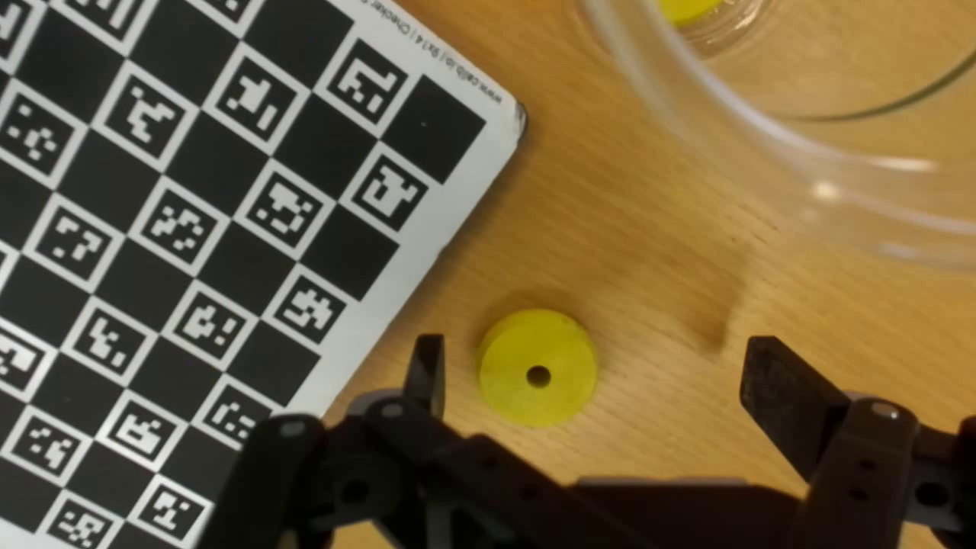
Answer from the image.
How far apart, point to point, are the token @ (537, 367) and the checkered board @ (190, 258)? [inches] ~4 inches
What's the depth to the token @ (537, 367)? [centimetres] ~17 centimetres
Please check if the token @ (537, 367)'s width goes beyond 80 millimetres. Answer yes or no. no
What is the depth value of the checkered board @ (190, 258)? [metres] ~0.15 metres
